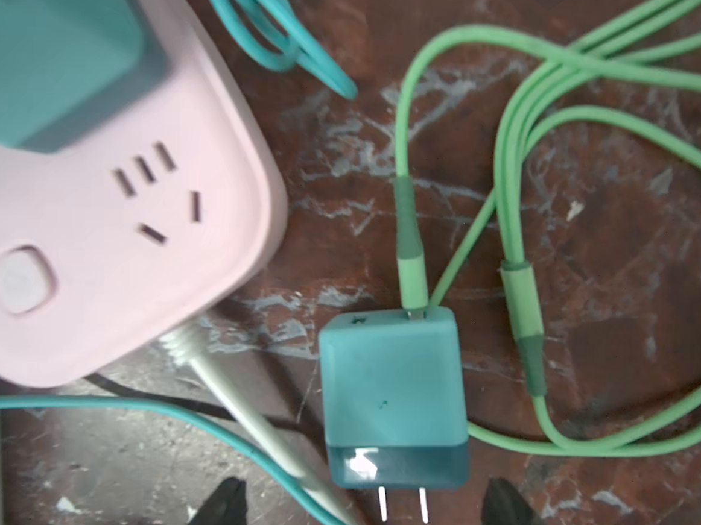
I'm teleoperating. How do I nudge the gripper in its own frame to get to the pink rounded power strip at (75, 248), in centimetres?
7.5 cm to the left; 4.2 cm up; 3.9 cm forward
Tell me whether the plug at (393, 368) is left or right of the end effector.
right
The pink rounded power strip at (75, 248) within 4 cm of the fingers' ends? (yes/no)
no
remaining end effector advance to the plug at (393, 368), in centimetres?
2.6 cm
